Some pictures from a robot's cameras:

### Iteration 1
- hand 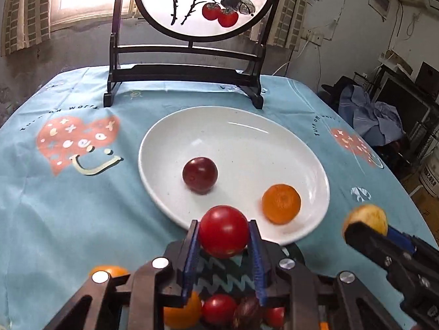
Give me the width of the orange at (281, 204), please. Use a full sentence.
The physical width of the orange at (281, 204) comes out to 46 mm.

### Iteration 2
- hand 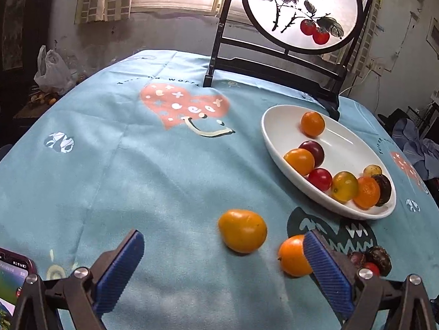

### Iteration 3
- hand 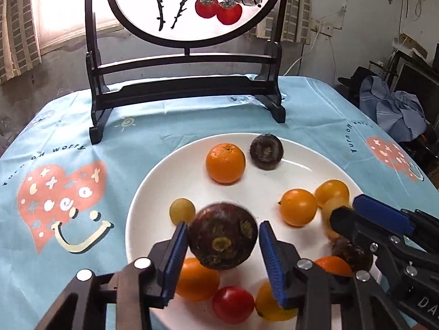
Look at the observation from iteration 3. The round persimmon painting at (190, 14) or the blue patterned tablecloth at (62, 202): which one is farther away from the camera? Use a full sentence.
As for the round persimmon painting at (190, 14) and the blue patterned tablecloth at (62, 202), the farther away is the round persimmon painting.
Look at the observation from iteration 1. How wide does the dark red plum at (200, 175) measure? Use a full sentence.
The span of the dark red plum at (200, 175) from edge to edge is 40 mm.
